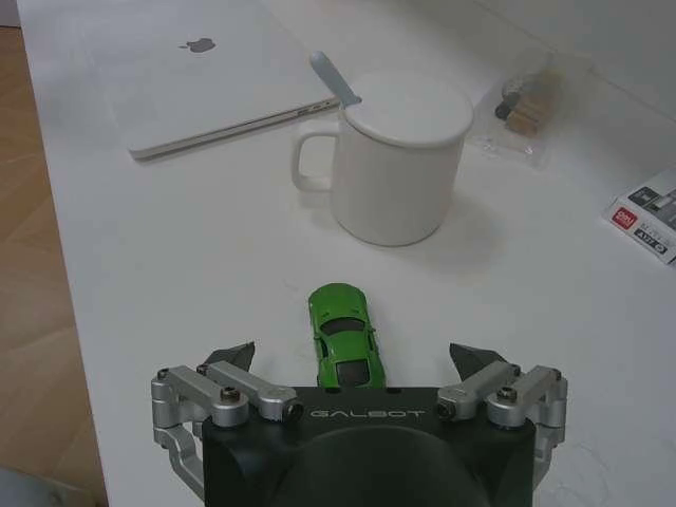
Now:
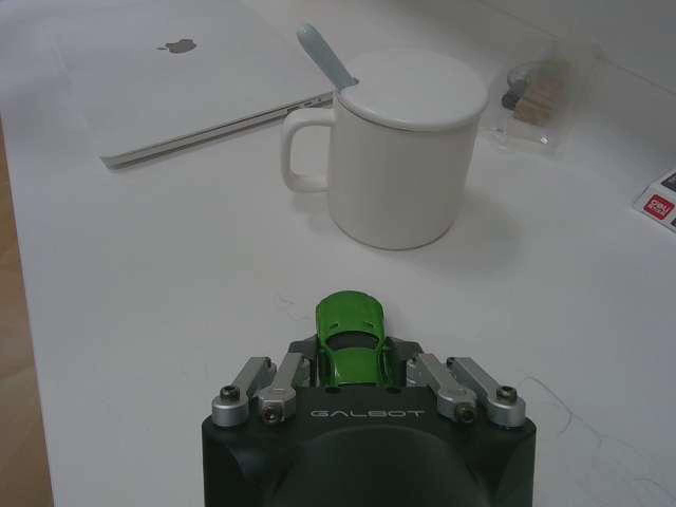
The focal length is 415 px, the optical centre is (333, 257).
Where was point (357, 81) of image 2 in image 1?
[360, 100]
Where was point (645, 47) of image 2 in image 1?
[633, 65]
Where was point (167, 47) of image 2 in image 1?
[188, 45]
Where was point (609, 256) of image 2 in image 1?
[577, 260]
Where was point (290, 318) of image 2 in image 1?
[294, 302]
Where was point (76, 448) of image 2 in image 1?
[113, 400]
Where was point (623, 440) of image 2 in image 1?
[567, 415]
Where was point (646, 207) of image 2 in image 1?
[614, 218]
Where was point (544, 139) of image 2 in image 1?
[529, 151]
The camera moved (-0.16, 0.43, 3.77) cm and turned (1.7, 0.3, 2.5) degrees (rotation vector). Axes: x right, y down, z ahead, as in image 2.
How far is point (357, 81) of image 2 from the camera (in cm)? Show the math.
Same point in image 1: (360, 100)
Lens distortion: small
With the camera's turn undone = (360, 100) rotated by (-1.7, -0.3, -2.5) degrees = (351, 113)
Parallax in y = 113 - 81 = 32 px
Pixels from centre = 113 - 257 = -144 px
Depth = (focal length * move down - pixels from centre * move ahead) / parallax = (415 * 0.43 - (-144) * 3.77) / 32 = (178.45 - (-542.88)) / 32 = 721.33 / 32 = 22.5 cm
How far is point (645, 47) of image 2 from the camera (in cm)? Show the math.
Same point in image 1: (633, 65)
Lens distortion: small
With the camera's turn undone = (633, 65) rotated by (-1.7, -0.3, -2.5) degrees = (617, 68)
Parallax in x = 617 - 645 = -28 px
Pixels from centre = 617 - 333 = 284 px
Depth = (focal length * move right - pixels from centre * move ahead) / parallax = (415 * (-0.16) - 284 * 3.77) / (-28) = (-66.4 - 1070.68) / (-28) = -1137.08 / (-28) = 40.6 cm
